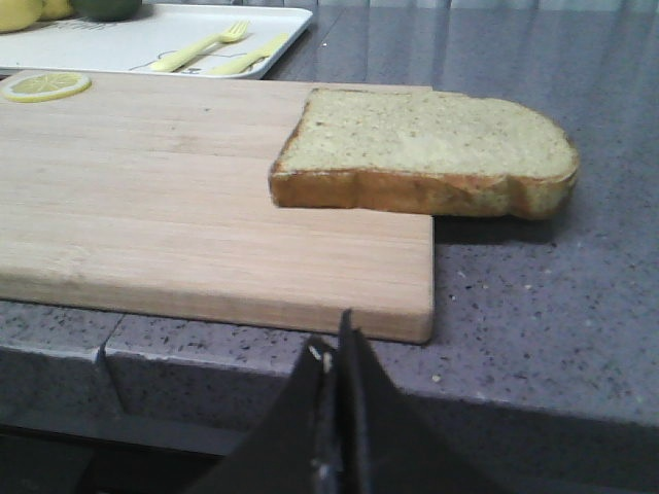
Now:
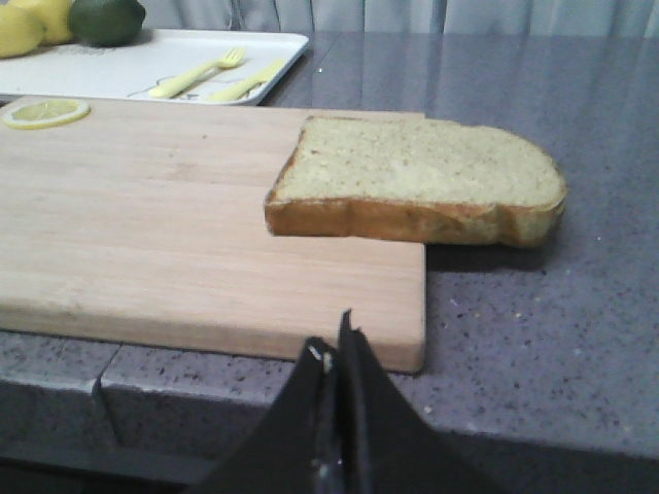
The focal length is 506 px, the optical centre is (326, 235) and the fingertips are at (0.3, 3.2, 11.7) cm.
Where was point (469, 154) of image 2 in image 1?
[478, 126]
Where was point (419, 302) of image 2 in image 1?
[427, 272]
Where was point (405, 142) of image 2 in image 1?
[412, 114]
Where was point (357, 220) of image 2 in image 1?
[364, 192]
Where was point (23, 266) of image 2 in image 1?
[24, 235]
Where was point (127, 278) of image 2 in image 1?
[129, 248]
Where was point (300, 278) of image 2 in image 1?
[305, 249]
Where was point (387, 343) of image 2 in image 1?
[395, 313]
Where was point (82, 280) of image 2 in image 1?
[84, 250]
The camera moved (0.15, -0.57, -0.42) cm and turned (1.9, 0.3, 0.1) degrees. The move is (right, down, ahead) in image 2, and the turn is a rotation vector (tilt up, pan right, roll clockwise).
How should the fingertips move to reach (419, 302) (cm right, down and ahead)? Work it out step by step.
In image 1: (427, 272)
Lens distortion: small
With the camera's turn undone = (427, 272) rotated by (-1.9, -0.3, -0.1) degrees = (425, 289)
Disparity in y = 289 - 302 = -13 px
Pixels from centre = 289 - 235 = 54 px
Depth = (focal length * move down - pixels from centre * move ahead) / disparity = (506 * (-0.57) - 54 * (-0.42)) / (-13) = (-288.42 - (-22.68)) / (-13) = -265.74 / (-13) = 20.4 cm
Right of the camera = (x - centre x) * depth / focal length = (419 - 326) * 20.4 / 506 = 3.7 cm
Down from the camera = (y - centre y) * depth / focal length = (302 - 235) * 20.4 / 506 = 2.7 cm
From the fingertips = (right, down, depth) - fingertips = (3.7, 2.7, 20.4) - (0.3, 3.2, 11.7) = (3.4, -0.5, 8.7) cm
Between the fingers? no
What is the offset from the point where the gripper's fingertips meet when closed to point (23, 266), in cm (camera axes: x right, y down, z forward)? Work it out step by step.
In image 1: (24, 235)
Lens distortion: small, but there's too little parallax to triangulate reliably
Depth by eye ~ 22.4 cm
Right of the camera = (x - centre x) * depth / focal length = (23 - 326) * 22.4 / 506 = -13.4 cm
Down from the camera = (y - centre y) * depth / focal length = (266 - 235) * 22.4 / 506 = 1.4 cm
From the fingertips = (right, down, depth) - fingertips = (-13.4, 1.4, 22.4) - (0.3, 3.2, 11.7) = (-13.7, -1.8, 10.7) cm
Between the fingers? no
